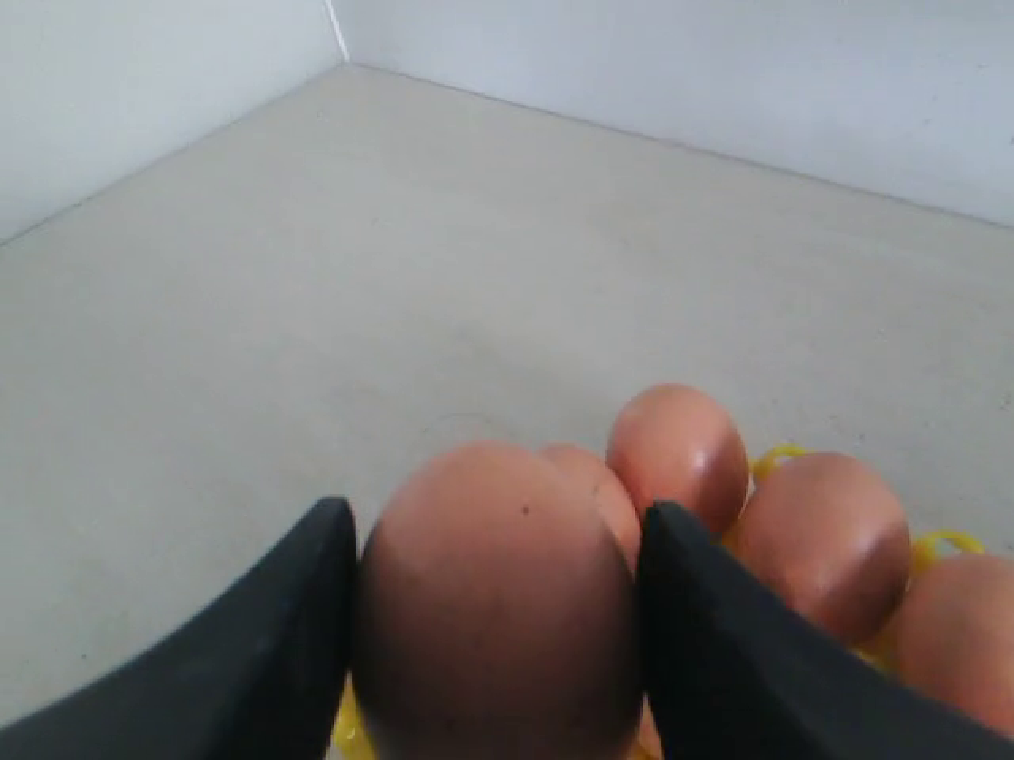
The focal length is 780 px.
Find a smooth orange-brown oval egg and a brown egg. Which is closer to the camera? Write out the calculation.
Smooth orange-brown oval egg: pixel (587, 467), depth ~ 21.7 cm
Brown egg: pixel (495, 648), depth ~ 9.1 cm
Compare the depths: 9.1 < 21.7
Answer: brown egg
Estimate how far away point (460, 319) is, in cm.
39.6
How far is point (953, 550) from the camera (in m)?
0.20
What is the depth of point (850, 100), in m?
0.39
